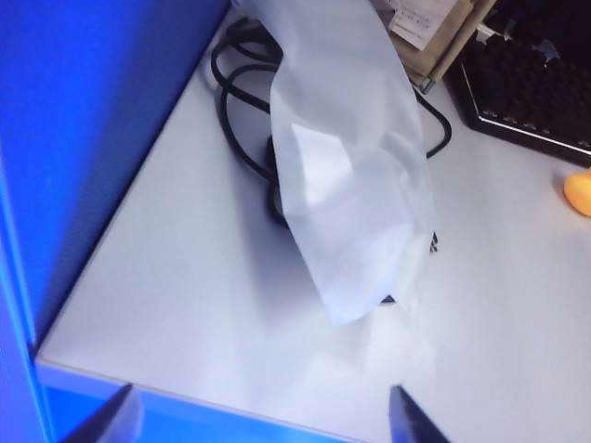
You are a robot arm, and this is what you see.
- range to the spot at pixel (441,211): 12 in.
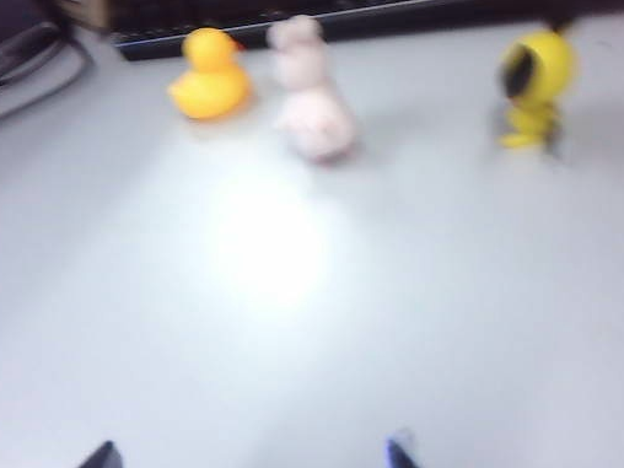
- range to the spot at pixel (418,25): 14 in.
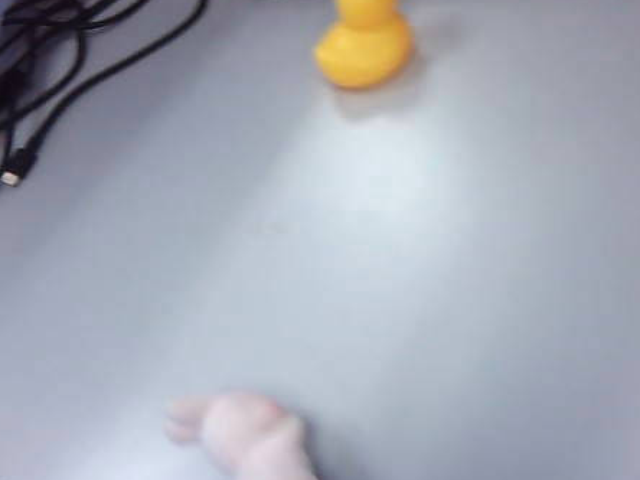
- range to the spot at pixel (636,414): 8 in.
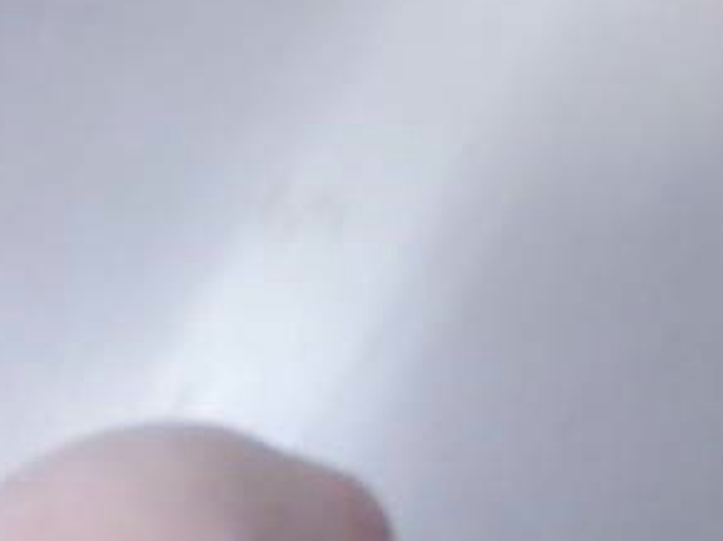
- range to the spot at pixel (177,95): 8 in.
